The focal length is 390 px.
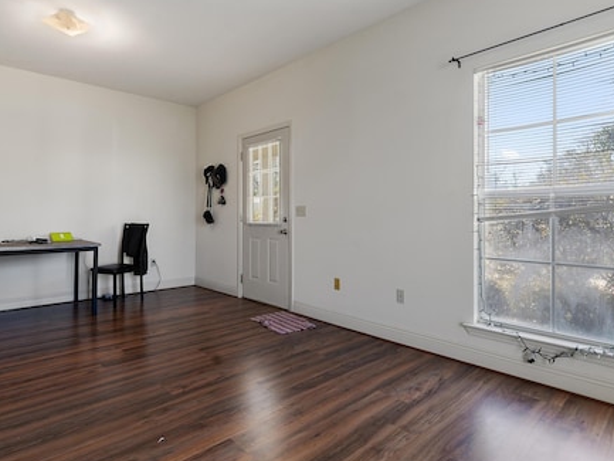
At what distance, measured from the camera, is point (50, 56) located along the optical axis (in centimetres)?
389

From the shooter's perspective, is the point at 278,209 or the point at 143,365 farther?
the point at 278,209

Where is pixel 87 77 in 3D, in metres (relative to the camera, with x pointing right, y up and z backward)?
(-2.69, 1.87, -4.53)

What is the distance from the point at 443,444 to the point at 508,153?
1.91 meters

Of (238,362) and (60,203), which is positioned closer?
(238,362)

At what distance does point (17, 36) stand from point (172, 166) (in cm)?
244

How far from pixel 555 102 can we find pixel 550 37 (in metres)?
0.41

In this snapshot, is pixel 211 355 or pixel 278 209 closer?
pixel 211 355

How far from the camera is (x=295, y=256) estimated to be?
14.1ft

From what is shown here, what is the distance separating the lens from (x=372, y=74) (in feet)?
11.3

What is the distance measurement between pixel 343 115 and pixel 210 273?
3.11 meters

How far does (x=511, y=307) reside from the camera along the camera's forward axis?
2.76m

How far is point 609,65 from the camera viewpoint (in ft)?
7.53

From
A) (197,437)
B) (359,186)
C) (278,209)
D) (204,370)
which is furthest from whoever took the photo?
(278,209)

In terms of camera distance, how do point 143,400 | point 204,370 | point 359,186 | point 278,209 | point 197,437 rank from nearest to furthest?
point 197,437 < point 143,400 < point 204,370 < point 359,186 < point 278,209

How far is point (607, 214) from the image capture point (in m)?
2.34

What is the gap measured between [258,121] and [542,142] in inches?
123

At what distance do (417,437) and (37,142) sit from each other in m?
4.94

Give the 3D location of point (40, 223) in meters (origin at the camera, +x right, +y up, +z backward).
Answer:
(-3.18, 0.09, -4.48)

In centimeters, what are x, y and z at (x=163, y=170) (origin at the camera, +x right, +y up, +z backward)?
(-210, 88, -553)

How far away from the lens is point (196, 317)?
4.10 m

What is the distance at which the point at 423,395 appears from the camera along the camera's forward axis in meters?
2.40

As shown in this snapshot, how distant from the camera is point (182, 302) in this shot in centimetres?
474
